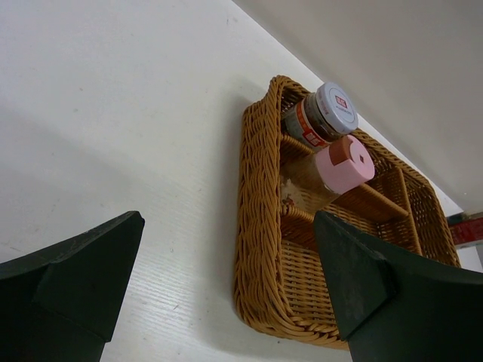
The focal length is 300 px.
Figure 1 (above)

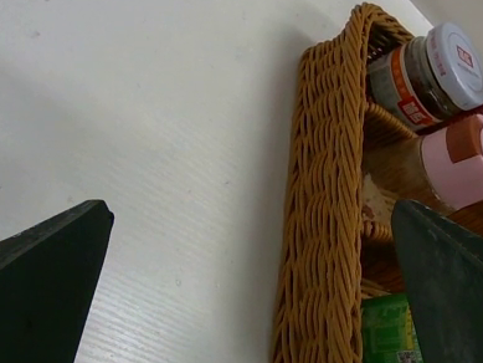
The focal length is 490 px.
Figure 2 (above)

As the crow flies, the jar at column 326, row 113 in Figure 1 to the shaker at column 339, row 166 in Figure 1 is 7.5 cm.
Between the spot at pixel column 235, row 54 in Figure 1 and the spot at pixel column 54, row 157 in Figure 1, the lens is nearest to the spot at pixel column 54, row 157 in Figure 1.
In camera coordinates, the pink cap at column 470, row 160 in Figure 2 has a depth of 25.3 cm.
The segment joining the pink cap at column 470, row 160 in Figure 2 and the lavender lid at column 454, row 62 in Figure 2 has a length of 8.3 cm.
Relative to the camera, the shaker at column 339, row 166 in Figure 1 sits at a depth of 26.1 cm.
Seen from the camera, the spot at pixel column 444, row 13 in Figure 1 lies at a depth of 47.9 cm.
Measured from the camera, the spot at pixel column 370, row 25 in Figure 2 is 33.7 cm away.
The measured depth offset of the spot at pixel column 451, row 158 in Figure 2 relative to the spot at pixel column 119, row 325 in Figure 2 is 3.7 cm.
